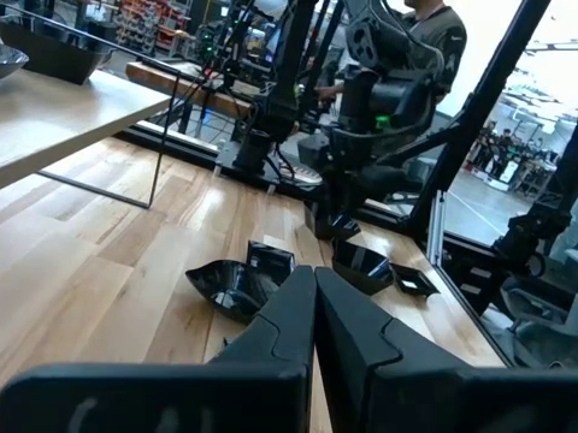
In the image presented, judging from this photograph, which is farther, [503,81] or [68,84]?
[503,81]

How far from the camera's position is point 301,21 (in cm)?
67.3

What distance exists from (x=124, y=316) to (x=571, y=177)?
2.936ft

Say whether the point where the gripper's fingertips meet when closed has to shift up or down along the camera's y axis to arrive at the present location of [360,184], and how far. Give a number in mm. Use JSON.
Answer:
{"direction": "up", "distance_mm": 64}

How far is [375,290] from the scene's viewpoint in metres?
0.521

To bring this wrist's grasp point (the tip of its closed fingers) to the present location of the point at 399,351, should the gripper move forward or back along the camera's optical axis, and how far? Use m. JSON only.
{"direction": "back", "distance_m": 0.048}

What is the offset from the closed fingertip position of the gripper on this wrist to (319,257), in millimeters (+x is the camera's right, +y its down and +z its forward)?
(37, 42, 471)

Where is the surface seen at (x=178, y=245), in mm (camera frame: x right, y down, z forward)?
(-133, 36, 468)

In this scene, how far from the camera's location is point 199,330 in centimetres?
35.1

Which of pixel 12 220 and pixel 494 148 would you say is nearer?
pixel 12 220

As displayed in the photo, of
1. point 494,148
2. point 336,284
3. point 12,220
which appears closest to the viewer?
point 336,284

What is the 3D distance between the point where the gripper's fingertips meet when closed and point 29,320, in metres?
0.284

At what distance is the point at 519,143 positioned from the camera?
3.735 m

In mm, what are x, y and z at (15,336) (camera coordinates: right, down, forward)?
(-199, 87, 277)

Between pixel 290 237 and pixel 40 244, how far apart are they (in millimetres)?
339

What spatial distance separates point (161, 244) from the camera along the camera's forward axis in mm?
458

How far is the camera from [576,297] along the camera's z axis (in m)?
2.073

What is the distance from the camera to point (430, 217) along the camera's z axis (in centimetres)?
85.1

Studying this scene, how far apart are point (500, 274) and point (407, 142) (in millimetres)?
575

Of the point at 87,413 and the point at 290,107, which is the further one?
the point at 290,107

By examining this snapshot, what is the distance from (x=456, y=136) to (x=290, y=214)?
14.53 inches

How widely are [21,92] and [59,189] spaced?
8.81 inches

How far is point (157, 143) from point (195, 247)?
35.7cm

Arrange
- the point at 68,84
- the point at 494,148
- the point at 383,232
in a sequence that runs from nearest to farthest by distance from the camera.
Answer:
the point at 68,84 → the point at 383,232 → the point at 494,148

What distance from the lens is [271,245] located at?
1.675 ft

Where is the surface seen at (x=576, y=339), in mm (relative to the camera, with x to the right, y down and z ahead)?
(1617, 696, 2192)

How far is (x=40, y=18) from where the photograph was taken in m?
0.361
